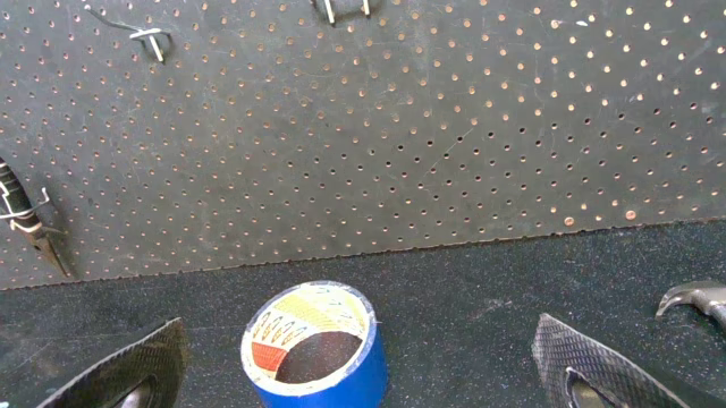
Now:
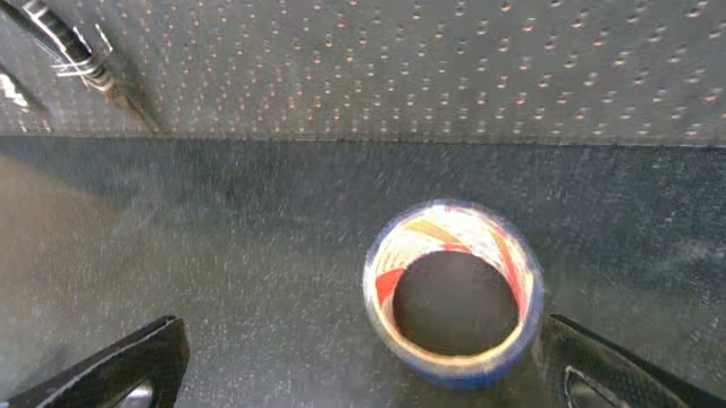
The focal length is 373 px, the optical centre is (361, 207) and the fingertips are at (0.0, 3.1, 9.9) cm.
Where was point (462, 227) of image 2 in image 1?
[325, 300]
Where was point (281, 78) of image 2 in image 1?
[194, 216]
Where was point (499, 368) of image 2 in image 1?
[343, 380]
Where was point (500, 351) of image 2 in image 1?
[344, 368]
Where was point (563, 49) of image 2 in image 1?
[384, 181]
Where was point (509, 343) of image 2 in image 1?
[351, 361]
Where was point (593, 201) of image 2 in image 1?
[429, 282]
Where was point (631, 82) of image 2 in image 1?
[434, 200]
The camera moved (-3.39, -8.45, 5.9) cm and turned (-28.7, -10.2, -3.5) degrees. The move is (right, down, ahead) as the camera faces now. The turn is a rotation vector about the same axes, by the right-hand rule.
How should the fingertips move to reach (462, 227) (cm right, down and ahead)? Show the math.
Match in image 1: (325, 300)
Lens distortion: small
With the camera's turn undone = (325, 300) rotated by (28.7, 10.2, 3.5) degrees = (393, 108)
Disparity in y = 108 - 227 = -119 px
Pixels from centre = 108 - 207 = -99 px
Depth = (focal length * move down - pixels from centre * move ahead) / disparity = (373 * (-8.45) - (-99) * 5.9) / (-119) = (-3151.85 - (-584.1)) / (-119) = -2567.75 / (-119) = 21.6 cm
Right of the camera = (x - centre x) * depth / focal length = (462 - 361) * 21.6 / 373 = 5.8 cm
Down from the camera = (y - centre y) * depth / focal length = (227 - 207) * 21.6 / 373 = 1.2 cm
Offset = (right, down, depth) - fingertips = (5.8, 1.2, 21.6) - (0.0, 3.1, 9.9) = (5.8, -1.9, 11.7) cm
Between the fingers? no
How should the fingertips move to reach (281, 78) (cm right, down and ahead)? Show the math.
Match in image 1: (194, 216)
Lens distortion: small
With the camera's turn undone = (194, 216) rotated by (28.7, 10.2, 3.5) degrees = (260, 11)
Disparity in y = 11 - 78 = -67 px
Pixels from centre = 11 - 207 = -196 px
Depth = (focal length * move down - pixels from centre * move ahead) / disparity = (373 * (-8.45) - (-196) * 5.9) / (-67) = (-3151.85 - (-1156.4)) / (-67) = -1995.45 / (-67) = 29.8 cm
Right of the camera = (x - centre x) * depth / focal length = (281 - 361) * 29.8 / 373 = -6.4 cm
Down from the camera = (y - centre y) * depth / focal length = (78 - 207) * 29.8 / 373 = -10.3 cm
Offset = (right, down, depth) - fingertips = (-6.4, -10.3, 29.8) - (0.0, 3.1, 9.9) = (-6.4, -13.4, 19.9) cm
Between the fingers? no
